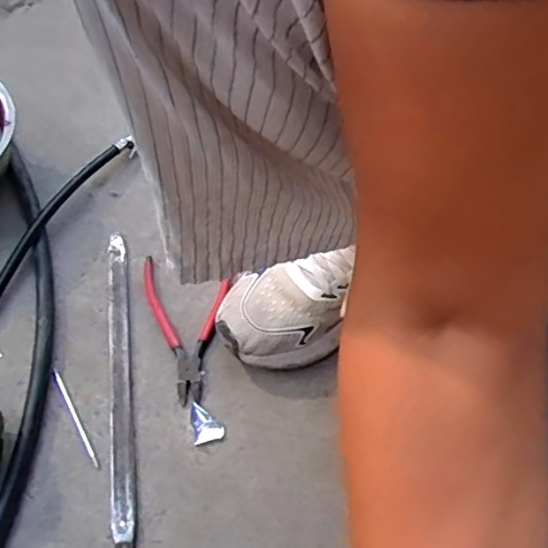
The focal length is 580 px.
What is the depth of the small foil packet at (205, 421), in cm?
49.0
